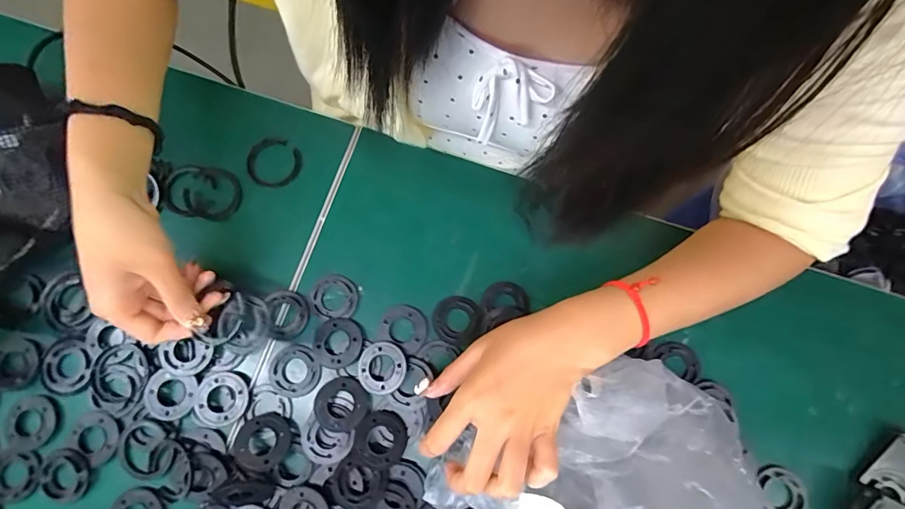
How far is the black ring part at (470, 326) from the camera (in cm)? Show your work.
Endpoints: (467, 297), (445, 342)
Real size ≈ 4.5 cm
Apparent size = √((467 - 445)² + (342 - 297)²) = 50 px
Focal length ≈ 440 px
Depth = focal length · real size / apparent size = 440 · 4.5 / 50 = 39.6 cm
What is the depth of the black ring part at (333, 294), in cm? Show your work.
Endpoints: (310, 296), (359, 296)
Real size ≈ 4.5 cm
Apparent size = 359 - 310 = 49 px
Depth = focal length · real size / apparent size = 440 · 4.5 / 49 = 40.4 cm
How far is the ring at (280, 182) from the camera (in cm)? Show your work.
Endpoints: (246, 163), (303, 163)
Real size ≈ 5.6 cm
Apparent size = 303 - 246 = 57 px
Depth = focal length · real size / apparent size = 440 · 5.6 / 57 = 43.2 cm
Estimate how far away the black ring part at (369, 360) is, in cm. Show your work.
Endpoints: (382, 341), (382, 395)
Real size ≈ 4.7 cm
Apparent size = 395 - 341 = 54 px
Depth = focal length · real size / apparent size = 440 · 4.7 / 54 = 38.3 cm
